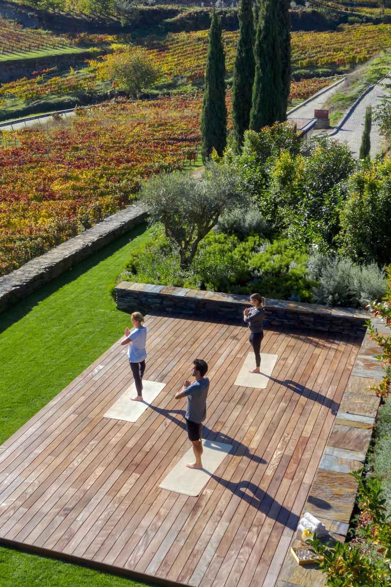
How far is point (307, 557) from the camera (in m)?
5.38
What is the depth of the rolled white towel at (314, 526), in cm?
568.8
